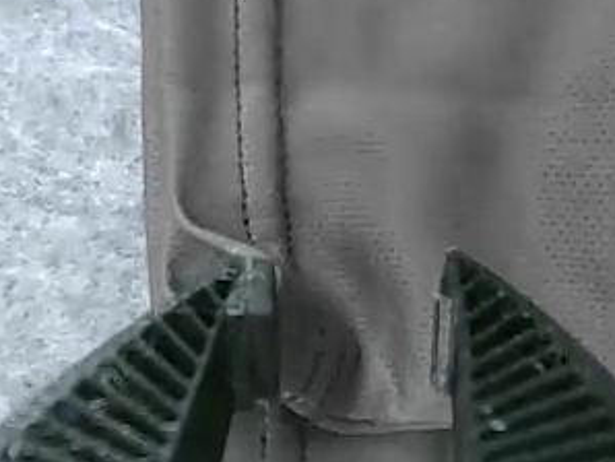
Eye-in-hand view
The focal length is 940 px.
Operator: Guess how far point [366, 227] is from the lens.
Robot: 0.148 meters
Operator: Of point [490, 275] and point [525, 229], which one is farther from the camera?
Robot: Point [525, 229]
Operator: Quick one: depth of point [19, 58]?
Robot: 0.152 meters
Operator: Along the viewing direction, how far away is point [331, 392]?
Robot: 0.150 meters
Operator: the depth at point [327, 337]?
Robot: 0.148 meters
Operator: What distance is there between point [331, 392] and point [73, 328]?
Robot: 0.046 meters
